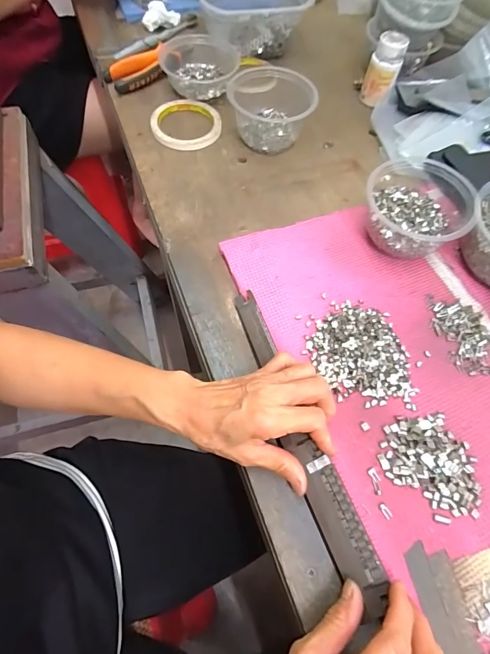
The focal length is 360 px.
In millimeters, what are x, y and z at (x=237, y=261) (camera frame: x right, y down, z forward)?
(-8, -73, 404)

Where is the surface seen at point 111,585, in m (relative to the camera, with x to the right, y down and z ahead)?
(-0.138, 0.266, 0.373)

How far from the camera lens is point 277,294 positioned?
393 mm

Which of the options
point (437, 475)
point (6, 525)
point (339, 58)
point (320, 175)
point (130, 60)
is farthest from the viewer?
point (339, 58)

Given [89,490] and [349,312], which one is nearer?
[349,312]

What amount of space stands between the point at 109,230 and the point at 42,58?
357 mm

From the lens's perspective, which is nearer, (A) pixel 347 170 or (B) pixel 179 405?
(B) pixel 179 405

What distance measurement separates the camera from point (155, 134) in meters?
0.496

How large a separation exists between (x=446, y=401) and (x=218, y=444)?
22.2cm

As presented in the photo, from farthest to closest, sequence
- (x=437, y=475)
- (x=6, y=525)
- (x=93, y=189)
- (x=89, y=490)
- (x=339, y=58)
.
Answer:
(x=93, y=189) → (x=339, y=58) → (x=89, y=490) → (x=437, y=475) → (x=6, y=525)

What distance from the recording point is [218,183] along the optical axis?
47.4 cm

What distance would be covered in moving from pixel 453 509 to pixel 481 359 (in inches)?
5.92

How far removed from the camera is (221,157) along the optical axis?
49.4cm

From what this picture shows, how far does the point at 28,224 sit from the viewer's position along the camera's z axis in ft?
1.585

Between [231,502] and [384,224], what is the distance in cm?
45.4

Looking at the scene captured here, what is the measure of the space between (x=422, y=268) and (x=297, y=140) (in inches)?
9.85

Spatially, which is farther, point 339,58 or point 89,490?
point 339,58

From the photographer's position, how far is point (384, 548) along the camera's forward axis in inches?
11.42

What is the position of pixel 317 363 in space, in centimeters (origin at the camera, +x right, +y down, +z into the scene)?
(7.2, 3.5, 35.7)

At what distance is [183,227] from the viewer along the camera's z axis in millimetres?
437

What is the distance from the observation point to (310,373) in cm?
30.9

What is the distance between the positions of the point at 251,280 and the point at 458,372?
230 millimetres

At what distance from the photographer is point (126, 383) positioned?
318 mm
